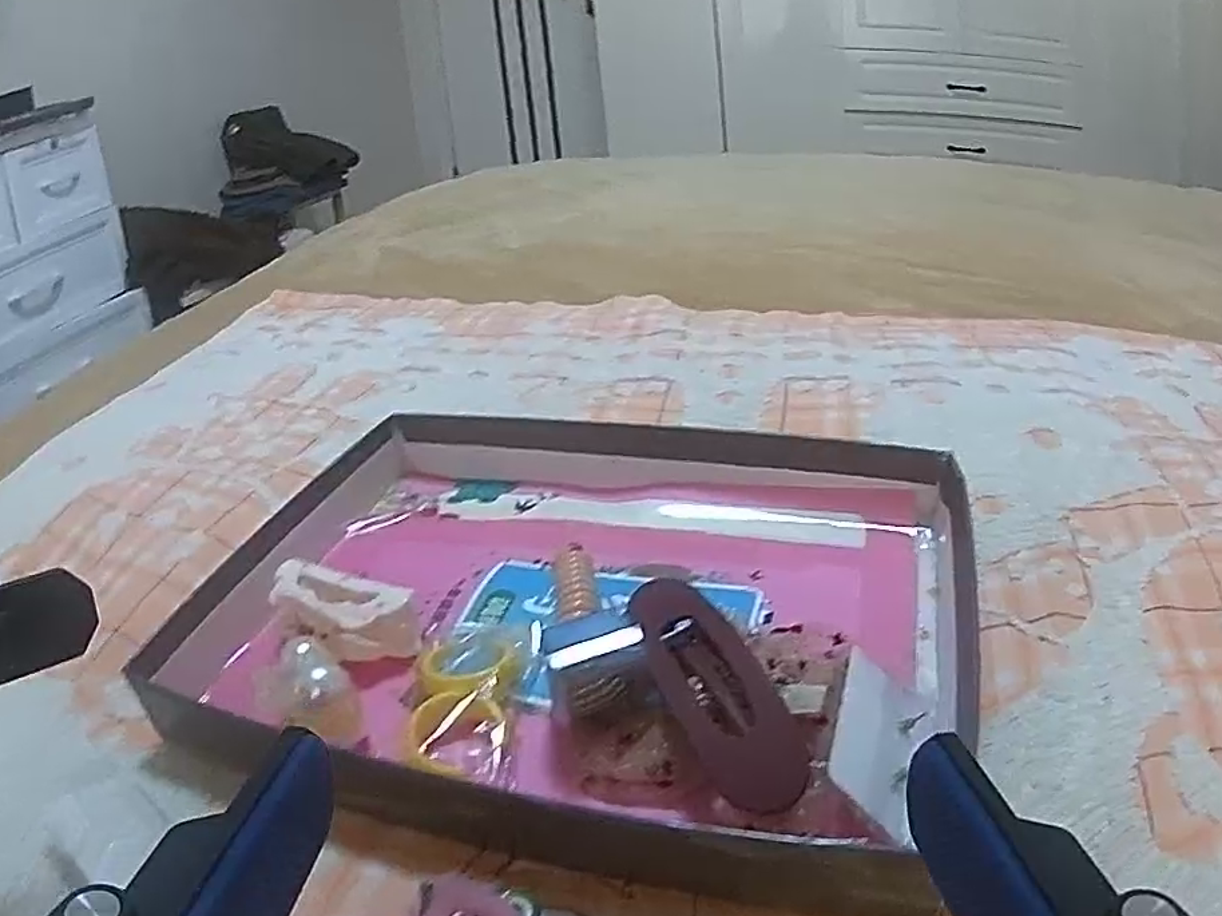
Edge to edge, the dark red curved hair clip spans 3 cm.
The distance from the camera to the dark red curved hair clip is 24 cm.
